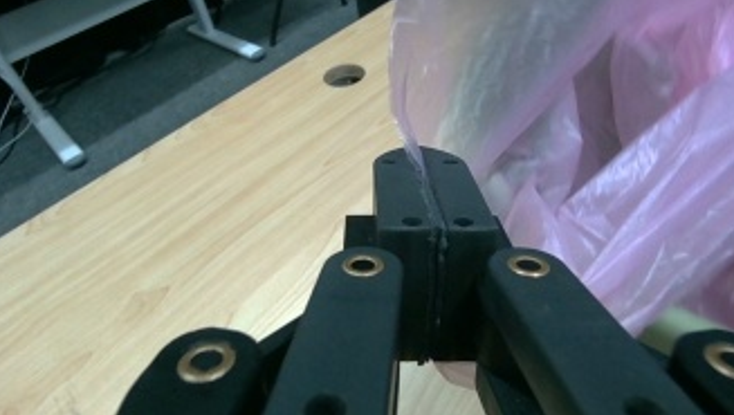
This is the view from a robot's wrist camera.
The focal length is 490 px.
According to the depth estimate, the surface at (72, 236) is 17.1 inches from the camera.
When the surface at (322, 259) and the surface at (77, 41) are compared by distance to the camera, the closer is the surface at (322, 259).
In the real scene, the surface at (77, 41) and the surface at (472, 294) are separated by 88.7 inches, point to point.
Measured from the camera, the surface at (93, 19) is 68.5 inches away.
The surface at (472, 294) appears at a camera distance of 3.4 inches.
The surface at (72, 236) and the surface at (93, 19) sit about 65.3 inches from each other.
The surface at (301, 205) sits 16.8 inches from the camera.
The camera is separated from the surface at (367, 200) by 16.5 inches.
